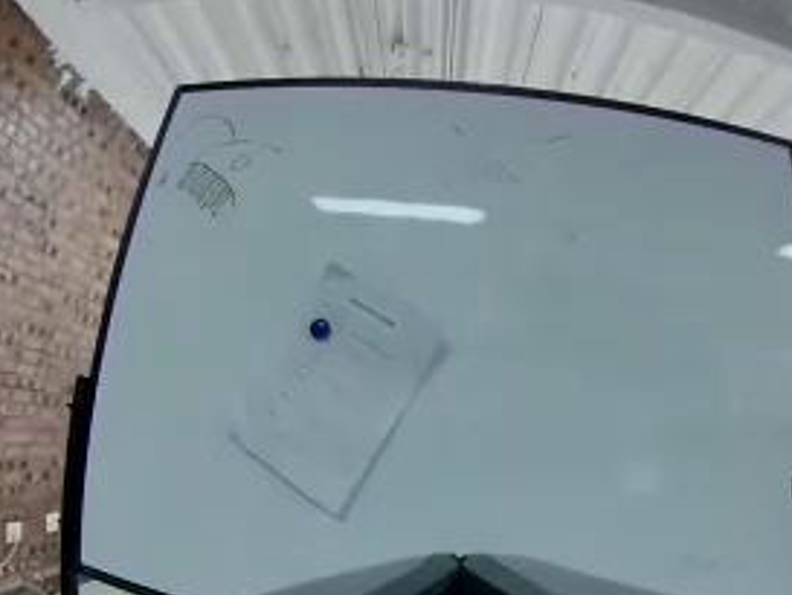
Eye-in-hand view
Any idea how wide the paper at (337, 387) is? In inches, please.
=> around 7.8 inches
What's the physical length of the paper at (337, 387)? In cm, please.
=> around 29.8 centimeters
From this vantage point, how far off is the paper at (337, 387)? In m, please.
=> around 0.590 meters
